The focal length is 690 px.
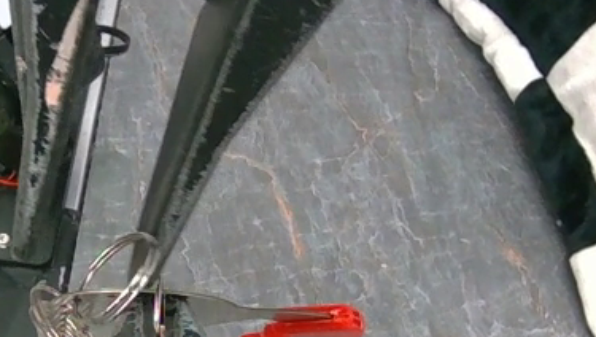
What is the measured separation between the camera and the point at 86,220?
49.2 cm

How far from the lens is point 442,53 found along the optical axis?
667 millimetres

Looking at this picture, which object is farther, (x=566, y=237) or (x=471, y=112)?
(x=471, y=112)

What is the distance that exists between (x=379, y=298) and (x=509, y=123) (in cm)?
21.5

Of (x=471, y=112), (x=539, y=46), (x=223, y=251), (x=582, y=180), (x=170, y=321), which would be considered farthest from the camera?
(x=471, y=112)

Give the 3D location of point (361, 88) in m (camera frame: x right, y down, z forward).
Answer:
(0.051, -0.068, 0.622)

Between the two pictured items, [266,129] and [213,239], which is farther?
[266,129]

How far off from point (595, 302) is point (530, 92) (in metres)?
0.173

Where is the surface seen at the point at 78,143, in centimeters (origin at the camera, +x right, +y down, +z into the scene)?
(-17.3, -2.0, 52.7)

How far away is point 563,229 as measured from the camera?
572 mm

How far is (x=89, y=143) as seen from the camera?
52.9 centimetres

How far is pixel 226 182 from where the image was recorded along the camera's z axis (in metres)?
0.539

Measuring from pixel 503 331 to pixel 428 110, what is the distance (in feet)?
0.653

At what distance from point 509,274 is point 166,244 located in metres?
0.450

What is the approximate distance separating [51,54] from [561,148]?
0.505 metres

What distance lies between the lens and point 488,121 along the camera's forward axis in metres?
0.634

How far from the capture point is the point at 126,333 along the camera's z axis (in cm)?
11.6

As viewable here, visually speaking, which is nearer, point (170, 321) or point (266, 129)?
point (170, 321)

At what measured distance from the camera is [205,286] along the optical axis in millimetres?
487

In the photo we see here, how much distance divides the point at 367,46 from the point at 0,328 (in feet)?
1.318

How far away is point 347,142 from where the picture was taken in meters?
0.587

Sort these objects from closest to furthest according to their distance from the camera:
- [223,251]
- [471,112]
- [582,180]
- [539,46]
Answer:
[223,251] < [582,180] < [539,46] < [471,112]

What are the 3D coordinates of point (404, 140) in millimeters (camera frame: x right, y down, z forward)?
(85, -22, 602)
